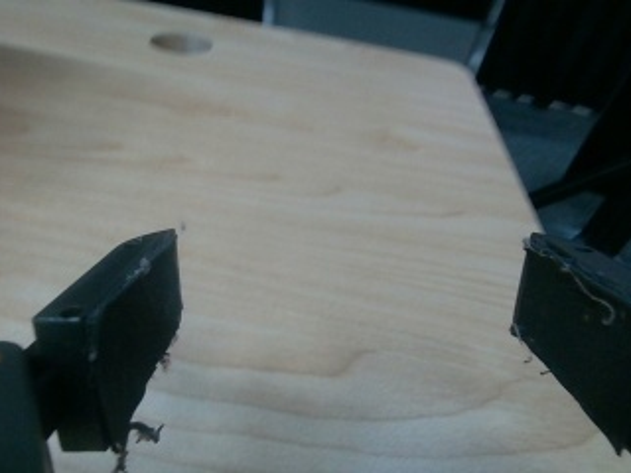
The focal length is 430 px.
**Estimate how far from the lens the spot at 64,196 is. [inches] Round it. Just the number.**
7

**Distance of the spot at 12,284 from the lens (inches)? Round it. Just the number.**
6

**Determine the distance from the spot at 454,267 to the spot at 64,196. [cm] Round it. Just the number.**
18

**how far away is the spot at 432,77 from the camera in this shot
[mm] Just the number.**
378

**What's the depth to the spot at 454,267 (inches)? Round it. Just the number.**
8

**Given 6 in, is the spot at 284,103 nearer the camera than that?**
No.

